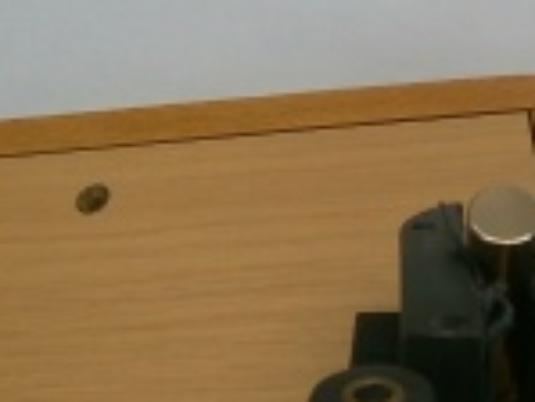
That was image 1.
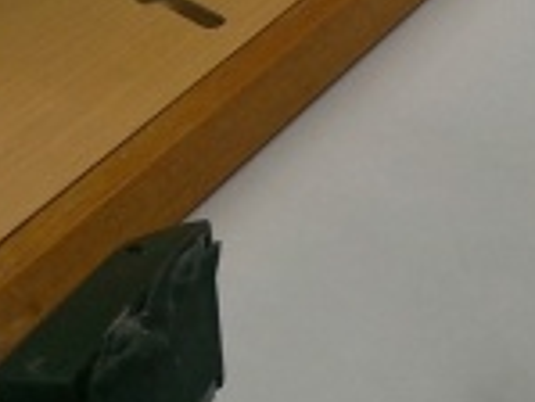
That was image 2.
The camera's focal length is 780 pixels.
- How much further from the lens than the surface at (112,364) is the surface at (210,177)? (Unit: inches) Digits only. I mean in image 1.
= 1.0
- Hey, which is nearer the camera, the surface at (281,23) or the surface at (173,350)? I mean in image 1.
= surface at (173,350)
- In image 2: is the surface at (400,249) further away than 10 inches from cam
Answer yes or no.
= No.
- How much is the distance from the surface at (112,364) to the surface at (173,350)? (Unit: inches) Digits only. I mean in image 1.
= 0.3
